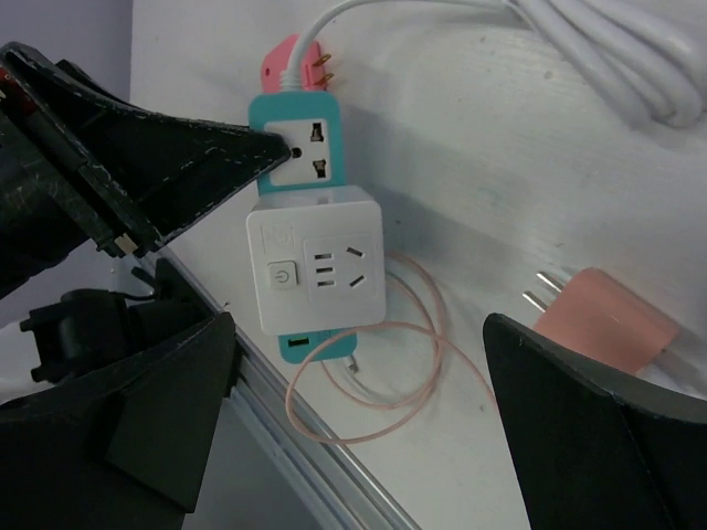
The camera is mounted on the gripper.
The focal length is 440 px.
In order to align with the white square adapter @ (315, 240), should the arm translate left or right? Tell me briefly.
Left!
Would moving the gripper 8 cm in its pointing direction leave it still before the white square adapter @ (315, 240)? (Y/N)
N
